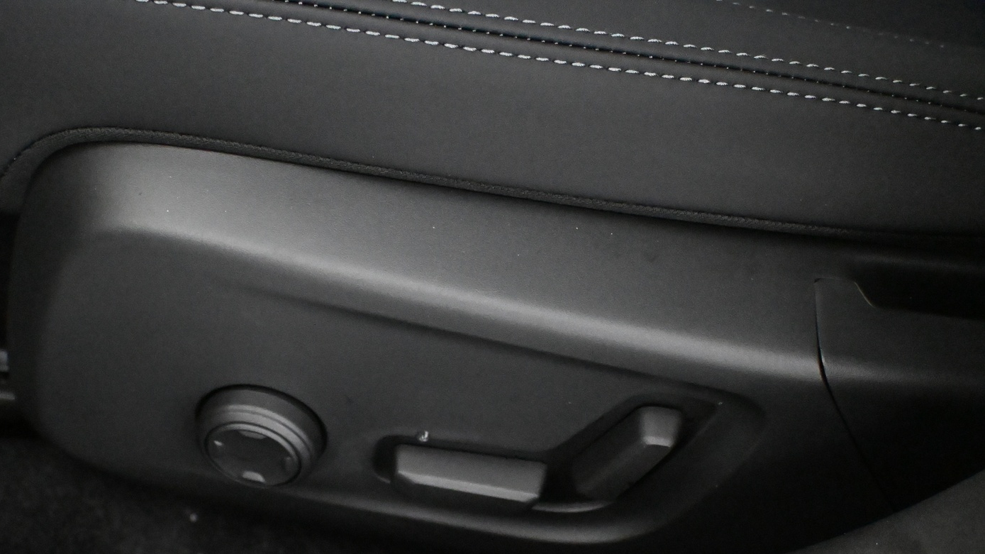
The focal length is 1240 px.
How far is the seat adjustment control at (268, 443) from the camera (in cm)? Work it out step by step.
Opposite edges: (199, 437), (323, 437)
Physical size ~ 4.9 cm
Size in the image = 323 - 199 = 124 px
Distance from the camera = focal length * physical size / size in the image = 1240 * 4.9 / 124 = 49.0 cm
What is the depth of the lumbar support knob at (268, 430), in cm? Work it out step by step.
Opposite edges: (199, 436), (323, 436)
Physical size ~ 4.9 cm
Size in the image = 323 - 199 = 124 px
Distance from the camera = focal length * physical size / size in the image = 1240 * 4.9 / 124 = 49.0 cm
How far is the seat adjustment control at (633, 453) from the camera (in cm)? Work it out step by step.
Opposite edges: (576, 493), (678, 410)
Physical size ~ 5.1 cm
Size in the image = sqrt((678 - 576)**2 + (493 - 410)**2) = 132 px
Distance from the camera = focal length * physical size / size in the image = 1240 * 5.1 / 132 = 47.9 cm
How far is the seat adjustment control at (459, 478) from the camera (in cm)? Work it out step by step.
Opposite edges: (392, 469), (542, 488)
Physical size ~ 6.2 cm
Size in the image = sqrt((542 - 392)**2 + (488 - 469)**2) = 151 px
Distance from the camera = focal length * physical size / size in the image = 1240 * 6.2 / 151 = 50.9 cm
